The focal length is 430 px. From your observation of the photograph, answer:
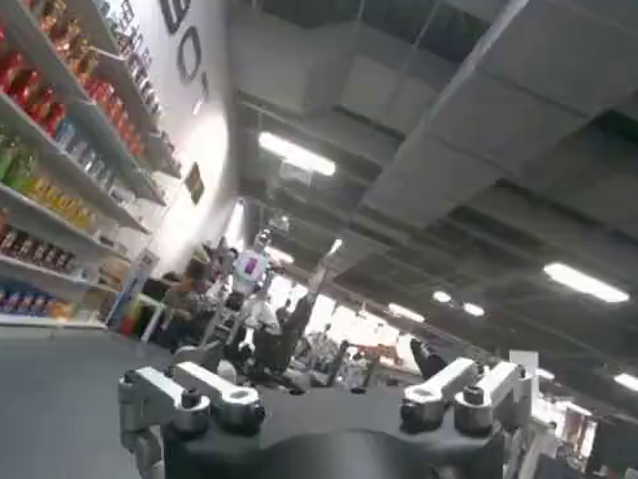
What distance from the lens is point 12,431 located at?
145.3 centimetres

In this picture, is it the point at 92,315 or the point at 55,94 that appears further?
the point at 92,315

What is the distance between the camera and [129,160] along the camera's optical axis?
3159mm

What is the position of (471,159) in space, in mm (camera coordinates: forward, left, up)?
(4709, -1630, 856)

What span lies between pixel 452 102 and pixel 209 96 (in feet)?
10.109

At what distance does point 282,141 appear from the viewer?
23.950 ft

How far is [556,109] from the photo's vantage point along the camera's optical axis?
11.521 feet

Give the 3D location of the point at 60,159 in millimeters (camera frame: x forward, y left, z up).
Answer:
(2348, 1453, 448)

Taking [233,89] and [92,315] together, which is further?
[233,89]

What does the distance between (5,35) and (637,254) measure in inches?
273.91

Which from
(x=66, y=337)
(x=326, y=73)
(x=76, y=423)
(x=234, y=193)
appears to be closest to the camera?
(x=76, y=423)

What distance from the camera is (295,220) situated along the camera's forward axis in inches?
373.25

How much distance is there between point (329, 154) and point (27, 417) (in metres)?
6.225

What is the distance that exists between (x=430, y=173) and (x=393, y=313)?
4.141 metres

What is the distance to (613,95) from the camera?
3139 millimetres

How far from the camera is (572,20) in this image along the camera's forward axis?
2732 millimetres

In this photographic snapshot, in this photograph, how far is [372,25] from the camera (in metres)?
4.304

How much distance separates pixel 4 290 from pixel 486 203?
5544 millimetres

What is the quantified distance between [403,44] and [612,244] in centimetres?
392.4

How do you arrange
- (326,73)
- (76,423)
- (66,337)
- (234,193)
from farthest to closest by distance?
(234,193) → (326,73) → (66,337) → (76,423)

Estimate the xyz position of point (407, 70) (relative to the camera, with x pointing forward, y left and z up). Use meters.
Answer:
(4.670, -0.941, 1.796)

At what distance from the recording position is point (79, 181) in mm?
2733

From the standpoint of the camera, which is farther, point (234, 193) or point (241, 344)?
point (234, 193)
